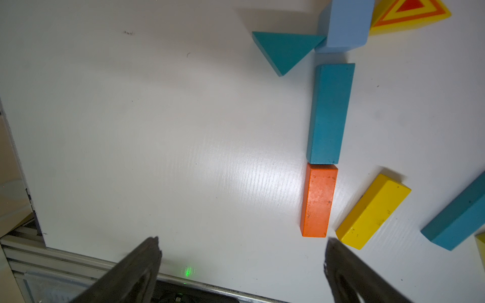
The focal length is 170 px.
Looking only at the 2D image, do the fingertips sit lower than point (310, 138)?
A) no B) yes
B
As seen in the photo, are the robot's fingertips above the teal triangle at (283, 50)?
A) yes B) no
B
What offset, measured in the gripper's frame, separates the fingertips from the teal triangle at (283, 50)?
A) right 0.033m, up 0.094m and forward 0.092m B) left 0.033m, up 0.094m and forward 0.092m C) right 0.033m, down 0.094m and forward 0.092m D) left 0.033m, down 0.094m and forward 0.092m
A
